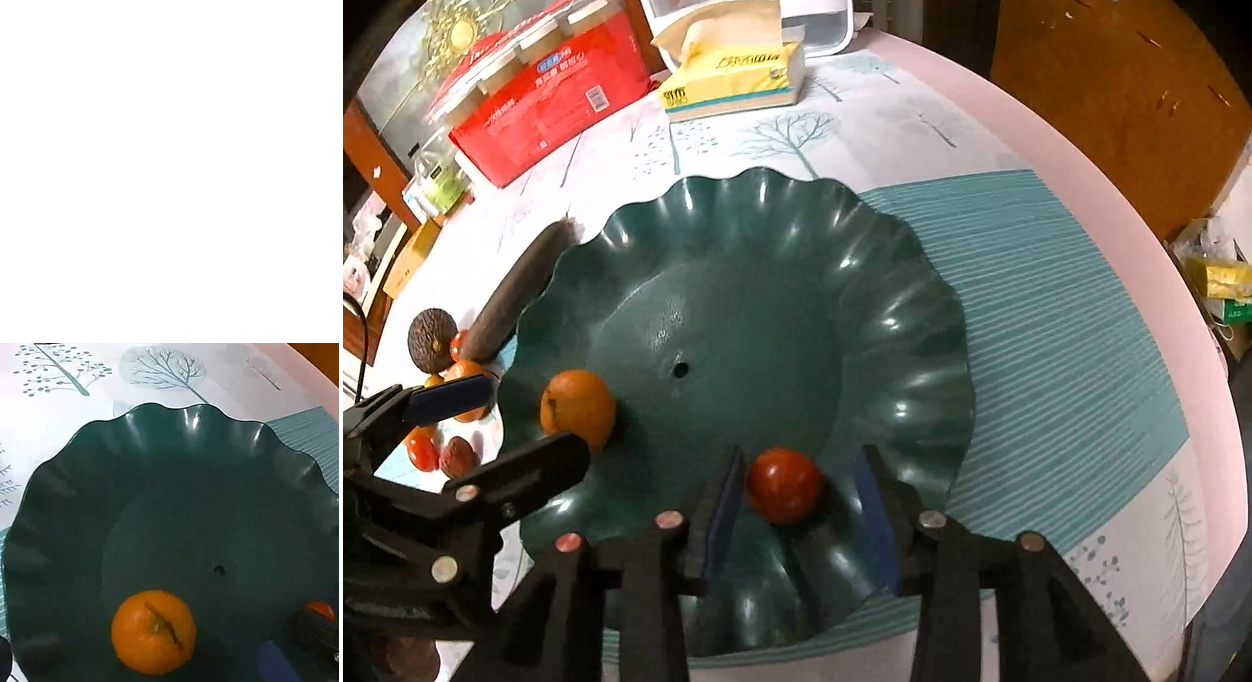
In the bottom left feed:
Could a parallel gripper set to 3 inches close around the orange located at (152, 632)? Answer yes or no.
Yes
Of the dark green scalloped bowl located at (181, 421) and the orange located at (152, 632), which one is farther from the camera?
The dark green scalloped bowl
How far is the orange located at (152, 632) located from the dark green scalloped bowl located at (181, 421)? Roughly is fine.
Around 15 centimeters
